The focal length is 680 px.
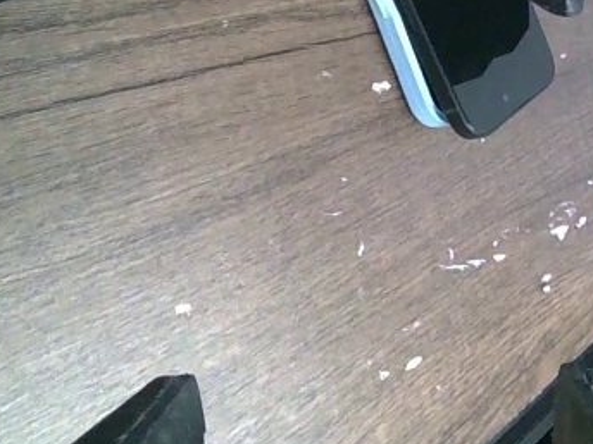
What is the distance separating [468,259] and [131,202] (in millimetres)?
145

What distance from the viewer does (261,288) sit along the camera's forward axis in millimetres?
217

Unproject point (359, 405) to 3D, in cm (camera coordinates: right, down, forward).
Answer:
(2.3, 6.4, 24.2)

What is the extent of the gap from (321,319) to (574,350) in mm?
161

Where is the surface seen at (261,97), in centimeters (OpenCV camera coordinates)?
(-1.1, -4.0, 21.5)

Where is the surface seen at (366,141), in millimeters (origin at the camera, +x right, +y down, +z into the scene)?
(25, -29, 242)

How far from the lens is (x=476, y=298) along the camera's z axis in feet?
0.916

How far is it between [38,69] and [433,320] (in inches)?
6.57

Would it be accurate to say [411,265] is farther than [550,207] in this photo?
No

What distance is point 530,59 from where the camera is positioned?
28.5 centimetres

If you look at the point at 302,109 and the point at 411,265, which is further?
the point at 411,265

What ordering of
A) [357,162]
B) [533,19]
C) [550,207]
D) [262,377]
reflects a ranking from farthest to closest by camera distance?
[550,207] → [533,19] → [357,162] → [262,377]

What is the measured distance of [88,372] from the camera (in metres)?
0.187

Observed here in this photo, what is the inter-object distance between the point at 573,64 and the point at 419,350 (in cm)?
16.9

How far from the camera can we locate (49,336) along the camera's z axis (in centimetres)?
18.0

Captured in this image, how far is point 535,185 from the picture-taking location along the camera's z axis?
30.3 centimetres

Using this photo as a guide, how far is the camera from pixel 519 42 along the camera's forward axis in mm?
280

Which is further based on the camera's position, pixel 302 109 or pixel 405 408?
pixel 405 408

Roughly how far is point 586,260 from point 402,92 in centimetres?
15.0

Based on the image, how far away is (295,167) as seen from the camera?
0.734ft

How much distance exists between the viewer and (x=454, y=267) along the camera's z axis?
10.65 inches

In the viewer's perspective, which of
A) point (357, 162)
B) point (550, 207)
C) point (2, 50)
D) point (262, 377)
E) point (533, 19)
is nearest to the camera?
point (2, 50)

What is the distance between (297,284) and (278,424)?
1.74 inches
